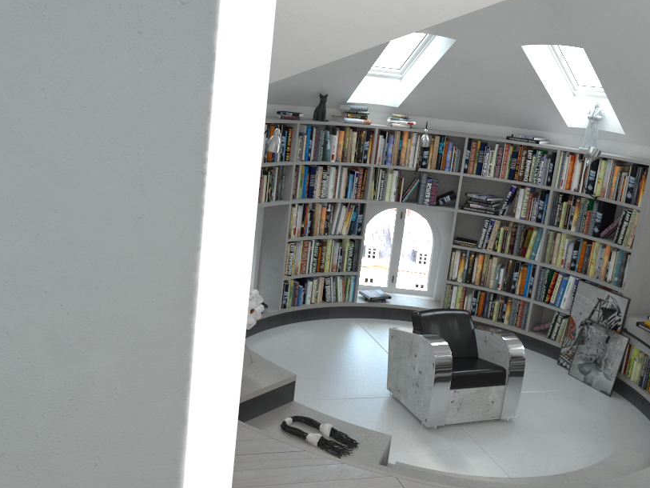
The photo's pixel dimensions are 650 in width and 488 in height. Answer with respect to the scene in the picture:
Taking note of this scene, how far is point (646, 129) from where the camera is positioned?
630 centimetres

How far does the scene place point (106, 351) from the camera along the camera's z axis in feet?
6.88

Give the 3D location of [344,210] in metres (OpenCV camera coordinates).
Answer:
(0.20, -0.35, 7.28)

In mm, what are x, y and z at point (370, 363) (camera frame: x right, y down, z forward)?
(411, 1080, 6459)

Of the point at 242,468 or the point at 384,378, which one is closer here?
the point at 242,468

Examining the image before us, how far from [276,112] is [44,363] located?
5093 millimetres

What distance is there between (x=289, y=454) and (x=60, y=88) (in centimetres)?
220

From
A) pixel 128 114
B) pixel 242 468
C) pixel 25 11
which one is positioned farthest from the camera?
pixel 242 468

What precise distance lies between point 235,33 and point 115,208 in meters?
0.60

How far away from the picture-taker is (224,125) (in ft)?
6.68

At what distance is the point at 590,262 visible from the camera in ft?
22.4

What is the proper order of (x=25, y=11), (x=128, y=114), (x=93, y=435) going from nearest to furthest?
(x=25, y=11)
(x=128, y=114)
(x=93, y=435)

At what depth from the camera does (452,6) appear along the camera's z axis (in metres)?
3.24

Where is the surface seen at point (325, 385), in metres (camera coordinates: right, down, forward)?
(0.00, 1.17, 5.90)

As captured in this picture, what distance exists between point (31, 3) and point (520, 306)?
6.31m

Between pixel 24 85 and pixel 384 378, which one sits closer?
pixel 24 85

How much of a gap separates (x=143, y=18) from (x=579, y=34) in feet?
14.9

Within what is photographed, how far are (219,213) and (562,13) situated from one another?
4308 mm

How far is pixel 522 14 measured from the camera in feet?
18.8

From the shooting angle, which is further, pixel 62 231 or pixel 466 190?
pixel 466 190

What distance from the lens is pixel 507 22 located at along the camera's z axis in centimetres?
591

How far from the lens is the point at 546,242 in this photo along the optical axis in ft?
23.3

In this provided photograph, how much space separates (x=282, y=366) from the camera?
243 inches
